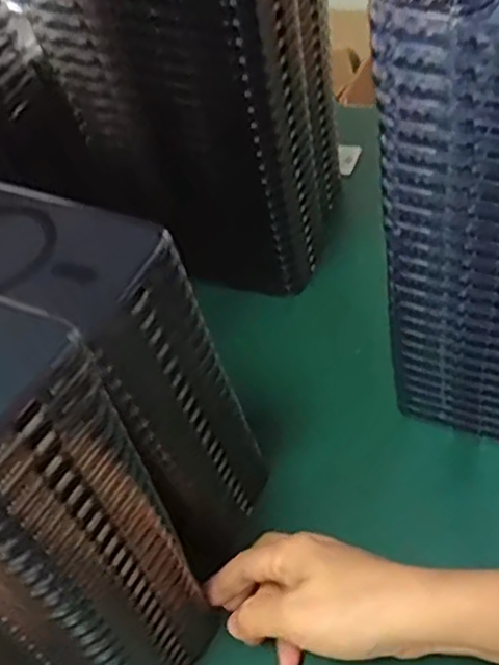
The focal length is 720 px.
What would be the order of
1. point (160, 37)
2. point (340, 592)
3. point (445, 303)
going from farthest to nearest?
point (160, 37), point (445, 303), point (340, 592)

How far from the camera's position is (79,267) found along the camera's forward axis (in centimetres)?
32.6

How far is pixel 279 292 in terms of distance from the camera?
0.591 meters

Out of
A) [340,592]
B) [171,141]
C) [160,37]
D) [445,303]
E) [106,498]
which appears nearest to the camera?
[106,498]

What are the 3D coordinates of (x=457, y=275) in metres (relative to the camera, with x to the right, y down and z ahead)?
(0.108, -0.029, 0.365)

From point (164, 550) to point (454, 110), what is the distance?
9.54 inches

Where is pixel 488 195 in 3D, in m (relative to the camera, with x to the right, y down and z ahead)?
(0.107, -0.061, 0.317)

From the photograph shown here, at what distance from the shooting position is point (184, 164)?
534mm

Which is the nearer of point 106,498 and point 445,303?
point 106,498

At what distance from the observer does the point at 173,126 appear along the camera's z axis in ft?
1.663

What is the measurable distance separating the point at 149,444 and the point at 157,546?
50 millimetres

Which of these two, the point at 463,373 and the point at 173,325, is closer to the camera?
the point at 173,325

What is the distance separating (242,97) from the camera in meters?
0.462

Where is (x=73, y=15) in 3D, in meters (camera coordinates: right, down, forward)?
(-0.097, -0.180, 0.473)

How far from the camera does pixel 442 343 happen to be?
412 mm

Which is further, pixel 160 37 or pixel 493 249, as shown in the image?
pixel 160 37

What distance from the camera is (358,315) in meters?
0.588

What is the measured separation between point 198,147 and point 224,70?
69 millimetres

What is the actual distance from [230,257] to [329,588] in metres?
0.317

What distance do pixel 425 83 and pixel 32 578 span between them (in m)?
0.244

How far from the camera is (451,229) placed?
0.344 metres

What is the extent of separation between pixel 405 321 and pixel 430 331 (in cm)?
1.6

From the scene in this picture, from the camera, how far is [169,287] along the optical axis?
0.333m
